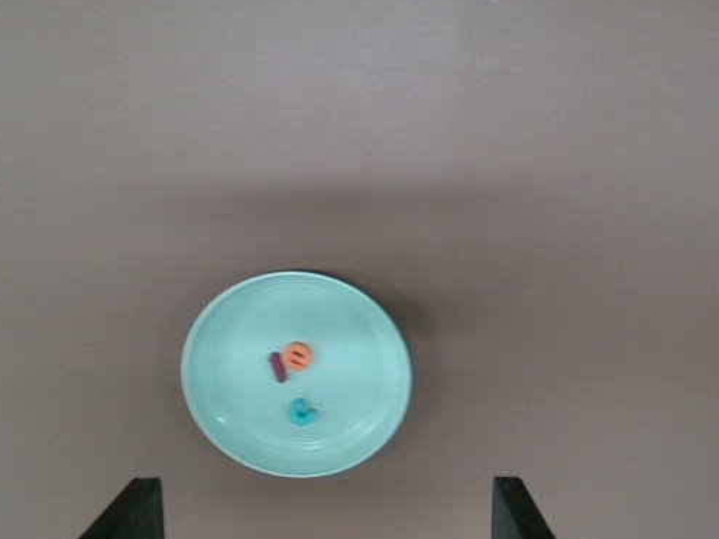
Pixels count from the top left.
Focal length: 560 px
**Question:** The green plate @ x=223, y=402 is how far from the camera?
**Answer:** ~50.8 cm

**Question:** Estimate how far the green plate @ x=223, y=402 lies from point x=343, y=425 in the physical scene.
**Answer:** ~11.1 cm

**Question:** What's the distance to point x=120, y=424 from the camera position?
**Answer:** ~52.6 cm

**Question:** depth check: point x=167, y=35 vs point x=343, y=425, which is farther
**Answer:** Point x=343, y=425

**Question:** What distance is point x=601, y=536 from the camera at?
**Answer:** ~55.9 cm

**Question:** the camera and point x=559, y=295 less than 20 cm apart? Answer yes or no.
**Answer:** No

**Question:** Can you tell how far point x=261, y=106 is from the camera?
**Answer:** ~45.0 cm

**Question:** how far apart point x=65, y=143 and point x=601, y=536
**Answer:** ~62.1 cm

